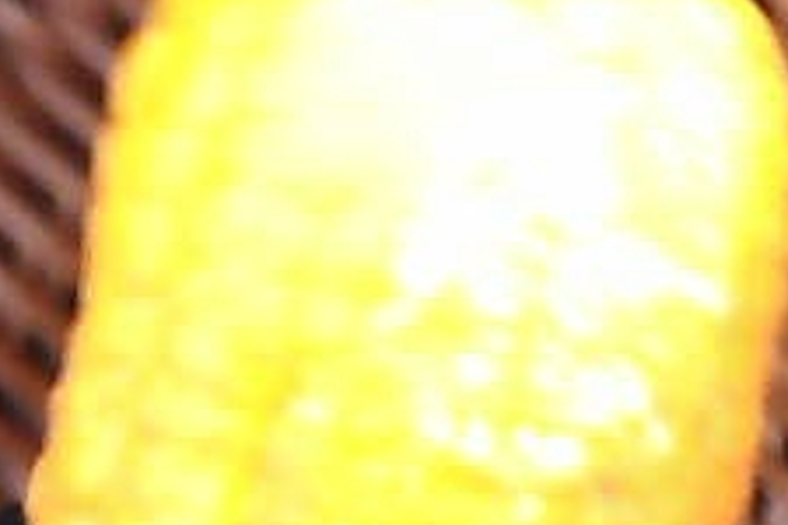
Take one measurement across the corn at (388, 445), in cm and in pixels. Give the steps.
Actual size ≈ 4.1 cm
Opposite edges: (56, 381), (744, 515)
Apparent size = √((744 - 56)² + (515 - 381)²) = 701 px
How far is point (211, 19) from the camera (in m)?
0.091
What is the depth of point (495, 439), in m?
0.084
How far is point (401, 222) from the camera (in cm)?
8.5
